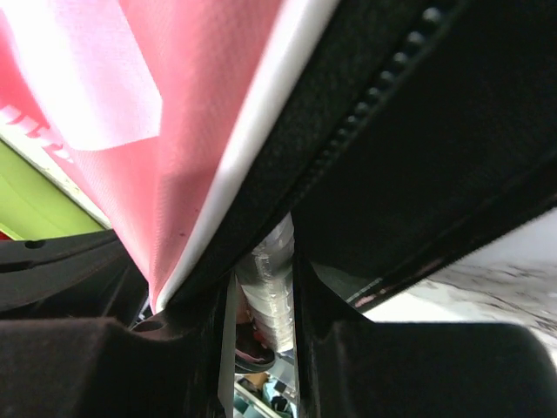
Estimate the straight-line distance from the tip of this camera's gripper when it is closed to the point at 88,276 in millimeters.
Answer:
99

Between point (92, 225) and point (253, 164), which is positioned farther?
point (92, 225)

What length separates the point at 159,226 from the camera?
0.263 feet

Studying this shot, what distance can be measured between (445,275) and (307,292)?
0.05 m

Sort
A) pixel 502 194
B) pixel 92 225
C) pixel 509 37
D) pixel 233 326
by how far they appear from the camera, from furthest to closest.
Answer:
pixel 92 225
pixel 233 326
pixel 502 194
pixel 509 37

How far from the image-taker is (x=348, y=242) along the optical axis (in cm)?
12.9

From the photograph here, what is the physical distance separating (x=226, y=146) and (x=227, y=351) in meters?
0.07

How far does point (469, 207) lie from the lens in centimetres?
8.3

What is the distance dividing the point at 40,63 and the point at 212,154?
0.06 meters

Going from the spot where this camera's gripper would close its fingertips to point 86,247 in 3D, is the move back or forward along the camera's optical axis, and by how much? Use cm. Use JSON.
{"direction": "forward", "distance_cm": 3.9}

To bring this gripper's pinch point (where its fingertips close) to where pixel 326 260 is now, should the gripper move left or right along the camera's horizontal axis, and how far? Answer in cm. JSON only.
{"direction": "right", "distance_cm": 2.7}

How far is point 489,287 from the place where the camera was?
0.10m

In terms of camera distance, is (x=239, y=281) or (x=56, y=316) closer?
(x=239, y=281)

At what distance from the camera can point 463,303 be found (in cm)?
11.8

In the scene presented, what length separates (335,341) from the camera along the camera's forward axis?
1.67 inches

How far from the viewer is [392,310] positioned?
0.507 feet

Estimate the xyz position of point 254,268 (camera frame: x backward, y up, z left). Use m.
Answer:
(-0.123, -0.021, 0.009)

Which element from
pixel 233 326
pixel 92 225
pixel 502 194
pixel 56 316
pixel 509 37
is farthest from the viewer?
pixel 92 225

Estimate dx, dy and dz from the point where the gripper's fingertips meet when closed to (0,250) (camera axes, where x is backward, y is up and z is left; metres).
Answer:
(-0.023, -0.001, 0.137)

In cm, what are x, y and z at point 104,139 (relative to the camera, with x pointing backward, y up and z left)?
(-9.2, 1.9, 4.8)

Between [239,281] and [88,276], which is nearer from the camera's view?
[239,281]

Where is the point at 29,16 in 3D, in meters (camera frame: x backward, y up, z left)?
(-0.075, 0.043, 0.056)

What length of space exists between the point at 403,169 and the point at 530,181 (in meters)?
0.03

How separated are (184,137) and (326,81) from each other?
0.03 meters

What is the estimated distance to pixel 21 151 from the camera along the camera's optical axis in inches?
15.69

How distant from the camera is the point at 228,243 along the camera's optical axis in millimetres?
79

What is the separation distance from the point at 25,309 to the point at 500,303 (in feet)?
0.64
